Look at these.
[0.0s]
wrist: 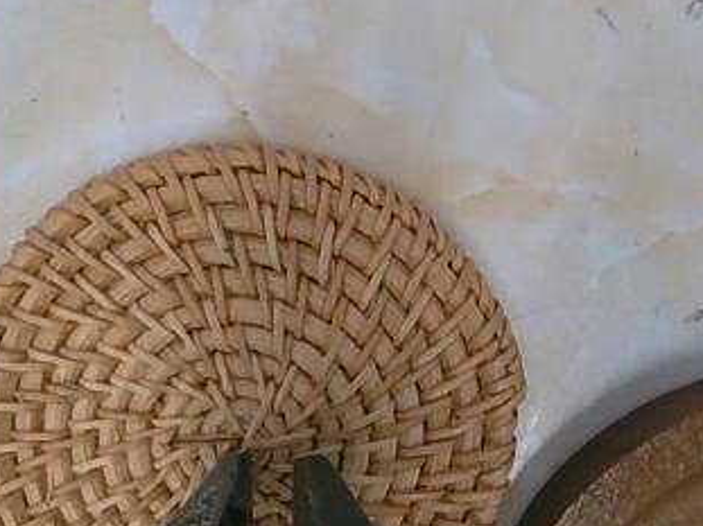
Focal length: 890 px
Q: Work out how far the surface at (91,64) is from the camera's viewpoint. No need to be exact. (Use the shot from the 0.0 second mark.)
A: 146 millimetres
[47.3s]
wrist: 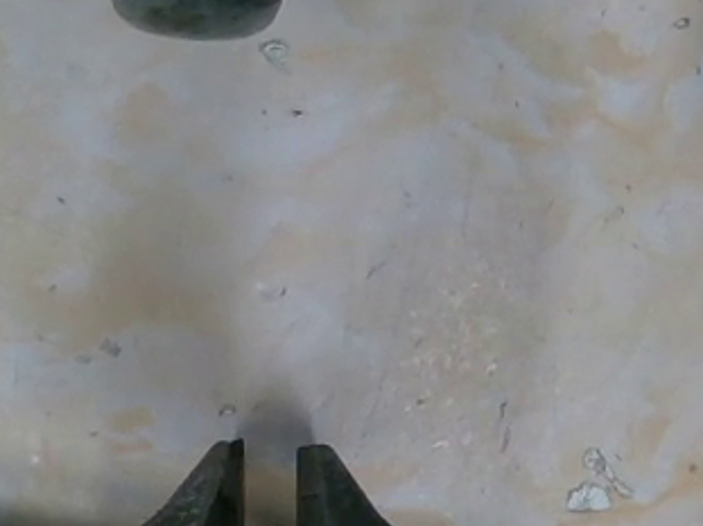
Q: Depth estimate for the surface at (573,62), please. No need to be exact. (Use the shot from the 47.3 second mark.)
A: 152 millimetres
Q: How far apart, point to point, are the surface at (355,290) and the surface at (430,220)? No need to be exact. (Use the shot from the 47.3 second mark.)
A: 17 millimetres
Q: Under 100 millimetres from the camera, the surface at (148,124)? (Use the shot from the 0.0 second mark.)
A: no
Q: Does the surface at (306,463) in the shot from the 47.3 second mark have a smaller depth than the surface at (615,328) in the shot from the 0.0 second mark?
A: yes
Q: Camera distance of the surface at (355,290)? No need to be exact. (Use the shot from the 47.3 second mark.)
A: 150 millimetres
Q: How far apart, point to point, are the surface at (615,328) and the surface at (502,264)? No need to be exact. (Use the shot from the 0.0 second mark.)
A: 23 millimetres
